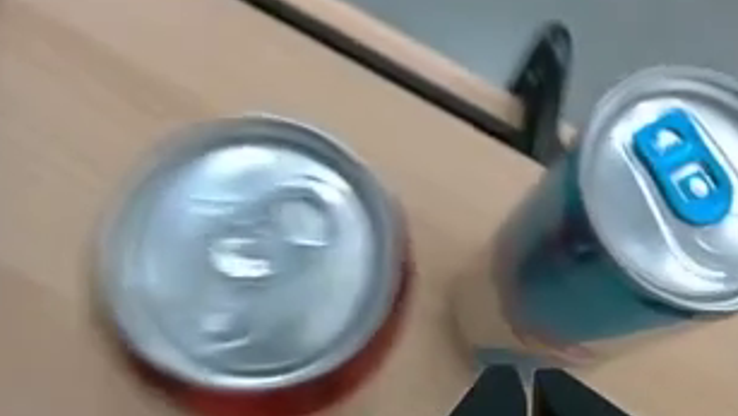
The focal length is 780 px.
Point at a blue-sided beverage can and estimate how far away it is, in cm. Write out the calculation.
Pixel: (652, 241)
Edges: (546, 172), (726, 316)
Size in pixels = √((726 − 546)² + (316 − 172)²) = 231 px
Actual size ≈ 4.8 cm
Depth = focal length × actual size ÷ size in pixels = 780 × 4.8 ÷ 231 = 16.2 cm
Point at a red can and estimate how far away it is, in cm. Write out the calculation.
Pixel: (258, 265)
Edges: (148, 164), (366, 381)
Size in pixels = √((366 − 148)² + (381 − 164)²) = 308 px
Actual size ≈ 5.9 cm
Depth = focal length × actual size ÷ size in pixels = 780 × 5.9 ÷ 308 = 14.9 cm
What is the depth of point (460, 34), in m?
1.283
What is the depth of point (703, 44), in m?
1.381
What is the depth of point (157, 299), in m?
0.143
